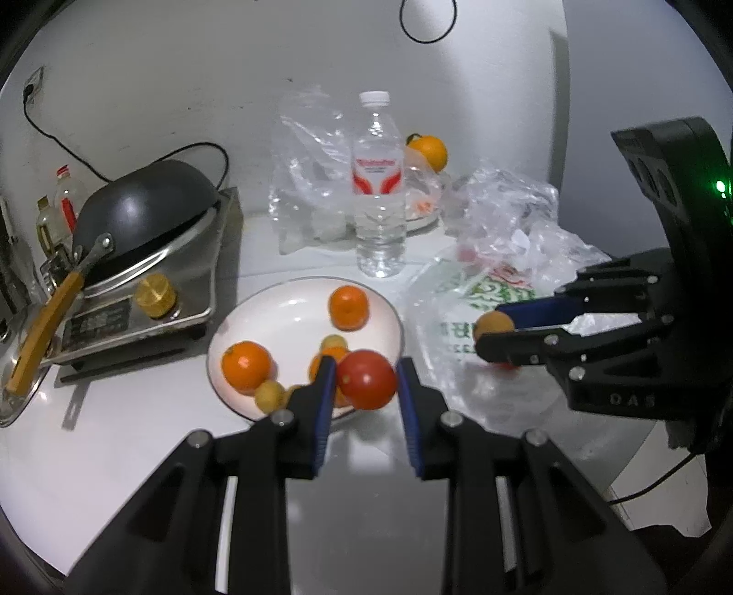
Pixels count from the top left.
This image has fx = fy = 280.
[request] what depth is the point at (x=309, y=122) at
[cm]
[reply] 31.8 cm
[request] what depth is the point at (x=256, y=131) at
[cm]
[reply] 49.6 cm
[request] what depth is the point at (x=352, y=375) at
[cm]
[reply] 11.1 cm
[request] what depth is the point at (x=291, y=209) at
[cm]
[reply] 38.6 cm
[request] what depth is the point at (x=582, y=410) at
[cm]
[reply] 7.9 cm
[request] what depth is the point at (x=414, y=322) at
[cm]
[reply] 21.7 cm
